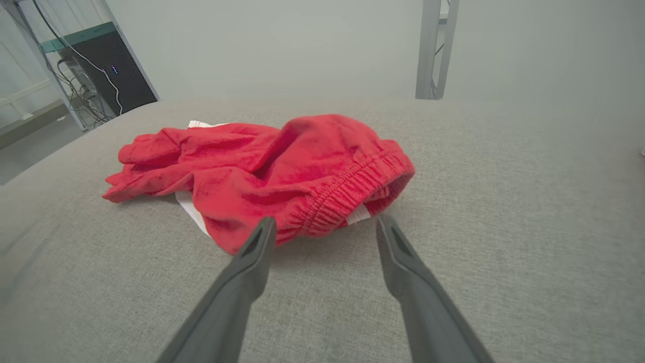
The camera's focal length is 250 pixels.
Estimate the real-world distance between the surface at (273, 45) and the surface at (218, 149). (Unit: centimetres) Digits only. 59.6
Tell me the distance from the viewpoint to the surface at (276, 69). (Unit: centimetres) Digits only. 72.0
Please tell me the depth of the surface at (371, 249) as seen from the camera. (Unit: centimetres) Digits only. 17.5
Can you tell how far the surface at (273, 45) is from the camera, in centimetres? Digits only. 67.5
